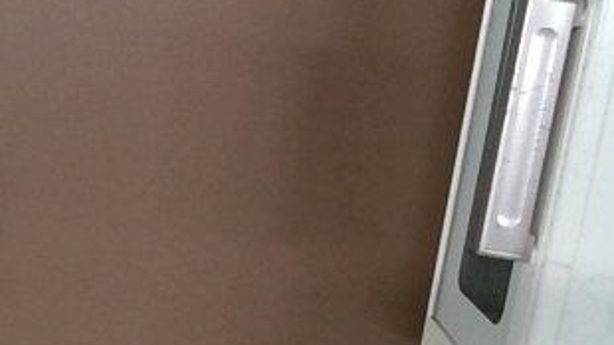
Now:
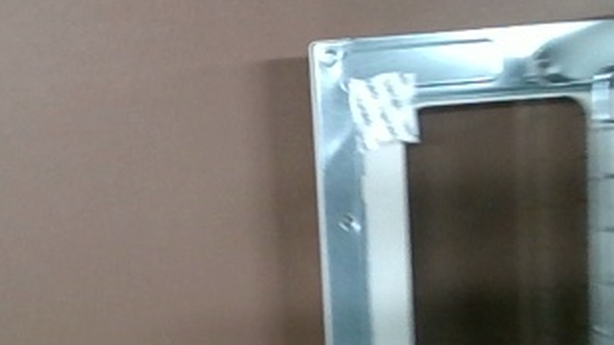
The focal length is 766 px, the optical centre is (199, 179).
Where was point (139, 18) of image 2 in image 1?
out of view
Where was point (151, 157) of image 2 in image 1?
out of view
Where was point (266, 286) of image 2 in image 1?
[214, 48]
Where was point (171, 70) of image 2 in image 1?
out of view
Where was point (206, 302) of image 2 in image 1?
[171, 50]
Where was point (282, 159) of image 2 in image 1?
out of view
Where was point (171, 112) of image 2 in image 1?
out of view
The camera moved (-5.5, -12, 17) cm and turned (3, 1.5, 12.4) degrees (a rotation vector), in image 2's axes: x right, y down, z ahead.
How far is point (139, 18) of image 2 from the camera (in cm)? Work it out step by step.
Match in image 1: out of view, so can't triangulate
Depth ≈ 37.9 cm
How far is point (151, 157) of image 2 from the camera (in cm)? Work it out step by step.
Match in image 1: out of view, so can't triangulate
Depth ≈ 38.6 cm
